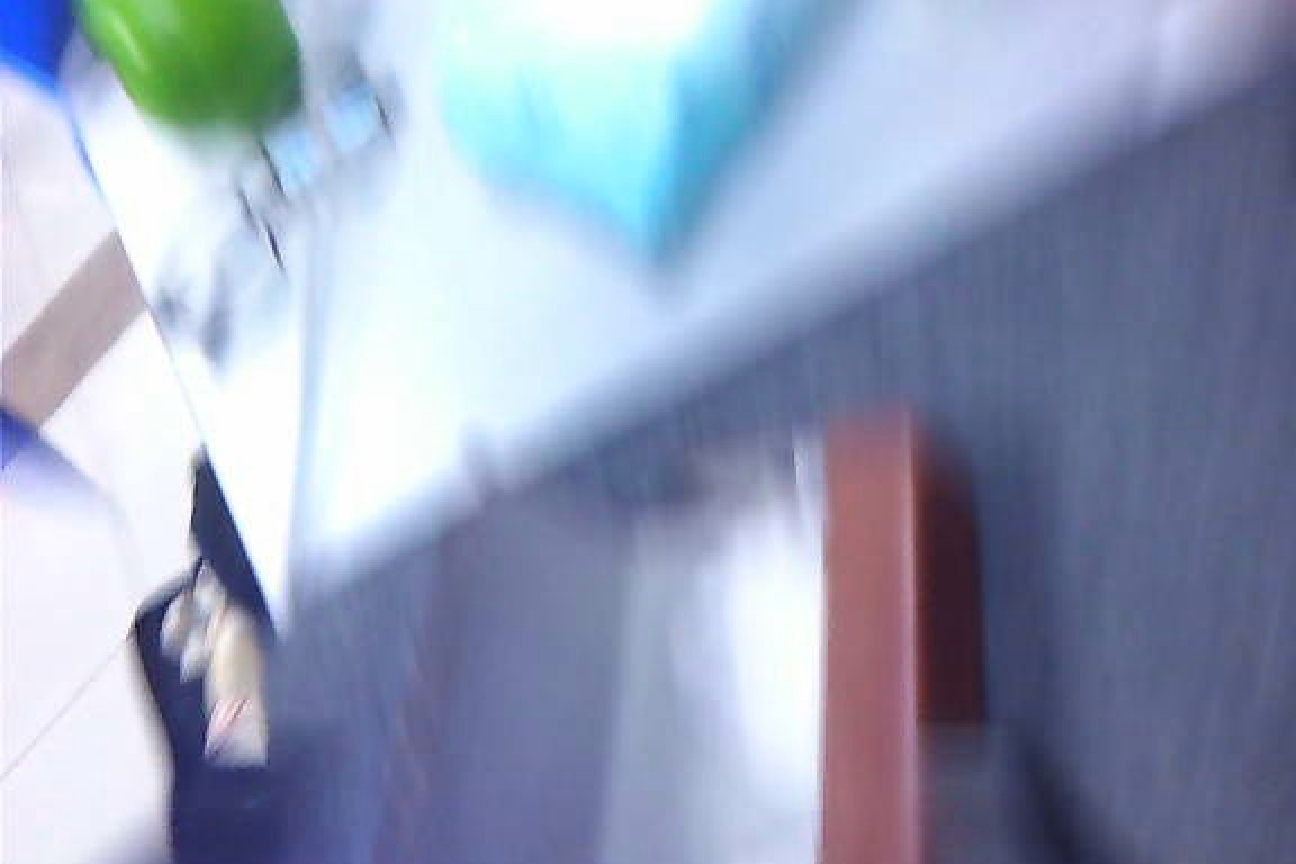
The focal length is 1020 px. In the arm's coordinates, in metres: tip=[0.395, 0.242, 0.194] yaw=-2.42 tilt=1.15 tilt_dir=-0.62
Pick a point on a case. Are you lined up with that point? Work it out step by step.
Case: pixel (876, 655)
Going straight down, the gripper lands at: (939, 839)
Gap right in the picture ≈ -0.008 m
Gap up in the picture ≈ 0.030 m
Picture right, in the arm's axes = (cos(yaw), sin(yaw)) = (cos(-2.42), sin(-2.42)) = (-0.751, -0.661)
Picture up, in the arm's axes = (-sin(yaw), cos(yaw)) = (0.661, -0.751)
Move = gap right · picture right + gap up · picture up = -0.008 · (-0.751, -0.661) + 0.030 · (0.661, -0.751) = (0.026, -0.017) m
Goal = tip + move = (0.395, 0.242) + (0.026, -0.017) = (0.421, 0.225) m
Length of the move = √(0.026² + (-0.017)²) = 0.031 m
Lined up (within 0.02 m)? 0.031 ≥ 0.02, so no
